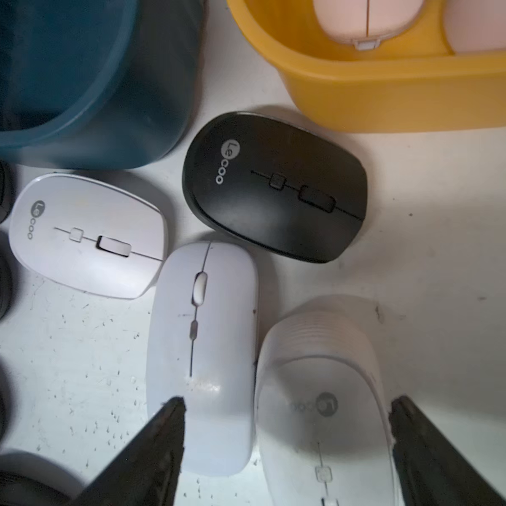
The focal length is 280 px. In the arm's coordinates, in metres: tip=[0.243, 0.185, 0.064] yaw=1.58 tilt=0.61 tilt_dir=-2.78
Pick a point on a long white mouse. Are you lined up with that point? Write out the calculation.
Long white mouse: pixel (201, 342)
Going straight down, the gripper lands at: (304, 386)
Gap right in the picture ≈ -0.050 m
Gap up in the picture ≈ 0.014 m
Picture right, in the arm's axes = (cos(yaw), sin(yaw)) = (cos(1.58), sin(1.58)) = (-0.009, 1.000)
Picture up, in the arm's axes = (-sin(yaw), cos(yaw)) = (-1.000, -0.009)
Move = gap right × picture right + gap up × picture up = -0.050 × (-0.009, 1.000) + 0.014 × (-1.000, -0.009) = (-0.014, -0.050) m
New position = tip + move = (0.243, 0.185) + (-0.014, -0.050) = (0.229, 0.135) m
Distance to move = √((-0.014)² + (-0.050)²) = 0.052 m
Lined up (within 0.02 m)? 0.052 ≥ 0.02, so no
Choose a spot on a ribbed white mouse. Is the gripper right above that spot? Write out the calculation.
Ribbed white mouse: pixel (320, 394)
Going straight down, the gripper lands at: (304, 386)
Gap right in the picture ≈ 0.007 m
Gap up in the picture ≈ -0.002 m
Picture right, in the arm's axes = (cos(yaw), sin(yaw)) = (cos(1.58), sin(1.58)) = (-0.009, 1.000)
Picture up, in the arm's axes = (-sin(yaw), cos(yaw)) = (-1.000, -0.009)
Move = gap right × picture right + gap up × picture up = 0.007 × (-0.009, 1.000) + (-0.002) × (-1.000, -0.009) = (0.002, 0.007) m
New position = tip + move = (0.243, 0.185) + (0.002, 0.007) = (0.245, 0.192) m
Distance to move = √(0.002² + 0.007²) = 0.007 m
Lined up (within 0.02 m)? 0.007 < 0.02, so yes
